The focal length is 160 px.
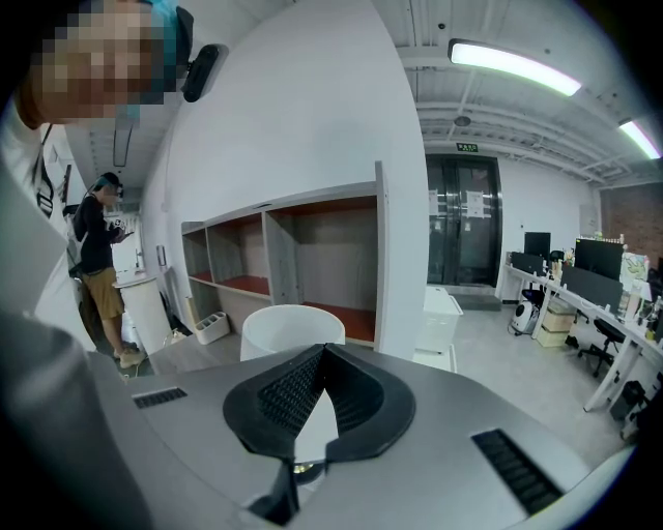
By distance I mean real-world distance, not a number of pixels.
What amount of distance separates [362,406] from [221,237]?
2.223 ft

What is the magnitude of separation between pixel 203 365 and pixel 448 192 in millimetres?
3774

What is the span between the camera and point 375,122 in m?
0.311

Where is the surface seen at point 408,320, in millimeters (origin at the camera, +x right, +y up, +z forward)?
(208, -149, 372)

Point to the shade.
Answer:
(292, 329)

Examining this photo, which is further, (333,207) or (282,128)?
(282,128)

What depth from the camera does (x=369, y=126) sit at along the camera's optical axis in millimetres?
320

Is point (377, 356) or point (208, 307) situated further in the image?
point (208, 307)

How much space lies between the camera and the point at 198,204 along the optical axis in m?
0.740

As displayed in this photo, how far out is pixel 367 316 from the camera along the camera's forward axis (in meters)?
0.391

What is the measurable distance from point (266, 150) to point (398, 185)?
462mm

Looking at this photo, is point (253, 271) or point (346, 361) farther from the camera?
point (253, 271)

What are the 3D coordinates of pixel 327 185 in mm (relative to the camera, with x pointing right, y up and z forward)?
(-4, 212, 400)

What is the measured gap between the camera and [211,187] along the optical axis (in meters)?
0.648

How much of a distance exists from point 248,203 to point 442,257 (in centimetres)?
327.0

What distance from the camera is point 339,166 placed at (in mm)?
375

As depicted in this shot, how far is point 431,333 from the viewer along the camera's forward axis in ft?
2.534

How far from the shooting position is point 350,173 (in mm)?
367
